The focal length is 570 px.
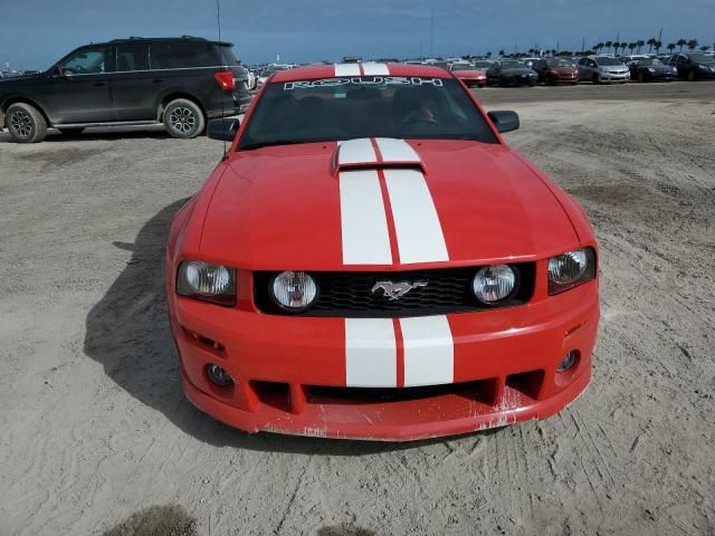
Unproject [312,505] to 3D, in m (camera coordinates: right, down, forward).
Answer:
(-0.16, 0.86, 2.04)

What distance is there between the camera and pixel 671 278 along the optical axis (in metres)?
3.84

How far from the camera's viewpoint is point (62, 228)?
5.36 meters

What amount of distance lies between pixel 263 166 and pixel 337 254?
1.00 m

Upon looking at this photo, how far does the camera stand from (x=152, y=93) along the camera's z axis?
1020cm

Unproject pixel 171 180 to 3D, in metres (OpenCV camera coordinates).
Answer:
(-2.36, -1.11, 7.18)

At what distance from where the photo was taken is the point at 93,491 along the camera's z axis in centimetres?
212

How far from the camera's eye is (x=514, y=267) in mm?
2098

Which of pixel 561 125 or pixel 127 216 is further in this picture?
pixel 561 125

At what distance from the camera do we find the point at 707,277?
3.84 metres

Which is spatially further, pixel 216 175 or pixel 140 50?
pixel 140 50

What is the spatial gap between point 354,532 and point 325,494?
0.66 feet

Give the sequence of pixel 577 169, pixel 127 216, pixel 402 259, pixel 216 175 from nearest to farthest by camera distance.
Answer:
pixel 402 259, pixel 216 175, pixel 127 216, pixel 577 169

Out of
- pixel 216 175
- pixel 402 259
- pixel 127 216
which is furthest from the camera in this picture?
pixel 127 216

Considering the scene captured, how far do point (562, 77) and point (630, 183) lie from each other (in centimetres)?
2393

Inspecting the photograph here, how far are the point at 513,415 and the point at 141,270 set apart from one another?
122 inches

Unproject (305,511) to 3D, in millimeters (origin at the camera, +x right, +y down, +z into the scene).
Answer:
(-185, 868, 2012)

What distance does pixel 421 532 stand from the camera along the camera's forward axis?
1.93 metres

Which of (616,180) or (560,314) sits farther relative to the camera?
(616,180)

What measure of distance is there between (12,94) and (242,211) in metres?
10.2

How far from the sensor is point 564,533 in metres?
1.90

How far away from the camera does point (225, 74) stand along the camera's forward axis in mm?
3875

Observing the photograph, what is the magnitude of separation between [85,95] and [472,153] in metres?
9.49
